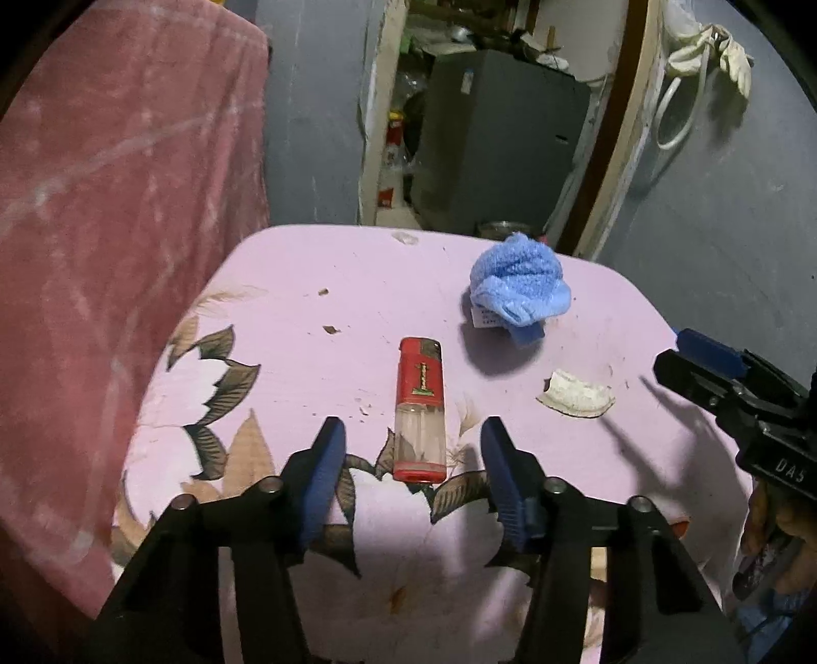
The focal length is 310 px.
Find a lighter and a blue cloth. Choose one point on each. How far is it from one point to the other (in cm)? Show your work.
Lighter: pixel (421, 406), depth ~ 14.5 cm
Blue cloth: pixel (517, 282), depth ~ 17.5 cm
Difference in the image plane ~ 8.8 cm
Depth difference = 17.5 - 14.5 = 3.0 cm
Straight-line distance = sqrt(difference in the image plane**2 + depth difference**2) = sqrt(8.8**2 + 3.0**2) = 9.3 cm
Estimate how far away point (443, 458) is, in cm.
12.8
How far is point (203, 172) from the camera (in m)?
0.221
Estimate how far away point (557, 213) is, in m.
1.118
